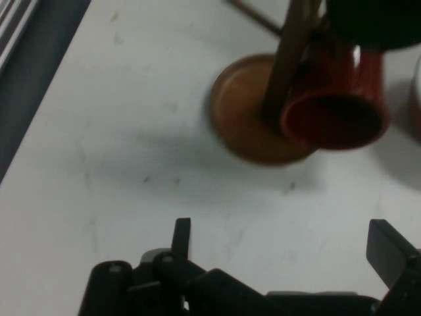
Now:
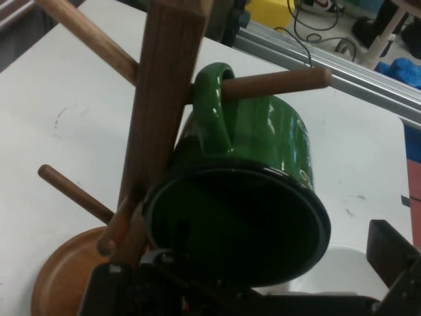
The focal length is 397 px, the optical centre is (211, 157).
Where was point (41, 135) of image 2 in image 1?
out of view
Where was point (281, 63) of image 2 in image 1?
out of view
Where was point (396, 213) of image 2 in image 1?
out of view
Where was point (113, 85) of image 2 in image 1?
out of view
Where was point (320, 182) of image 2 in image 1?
out of view
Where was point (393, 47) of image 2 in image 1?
out of view
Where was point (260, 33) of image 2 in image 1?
out of view
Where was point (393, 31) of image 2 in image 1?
out of view
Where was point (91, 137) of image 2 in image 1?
out of view
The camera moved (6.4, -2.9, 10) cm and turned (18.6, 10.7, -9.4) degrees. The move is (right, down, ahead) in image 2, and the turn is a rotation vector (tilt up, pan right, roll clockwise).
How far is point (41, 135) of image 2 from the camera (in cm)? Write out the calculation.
In image 1: out of view, so can't triangulate
Estimated depth ≈ 49.5 cm
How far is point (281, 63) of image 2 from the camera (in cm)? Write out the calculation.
In image 1: out of view, so can't triangulate
Estimated depth ≈ 87.6 cm
